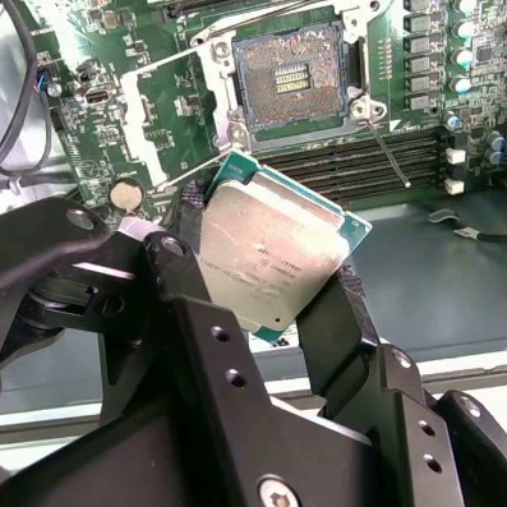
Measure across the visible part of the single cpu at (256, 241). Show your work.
Real size: about 4.3 cm
Edge pixels: (204, 205), (321, 285)
Size in pixels = sqrt((321 - 204)^2 + (285 - 205)^2) = 142 px
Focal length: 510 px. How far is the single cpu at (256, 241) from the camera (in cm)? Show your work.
Distance = focal length * real size / size in pixels = 510 * 4.3 / 142 = 15.4 cm
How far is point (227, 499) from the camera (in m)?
0.06
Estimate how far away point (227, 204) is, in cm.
14.1
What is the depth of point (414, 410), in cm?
10.1
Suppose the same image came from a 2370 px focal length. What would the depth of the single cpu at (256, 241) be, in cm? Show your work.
Distance = focal length * real size / size in pixels = 2370 * 4.3 / 142 = 71.8 cm
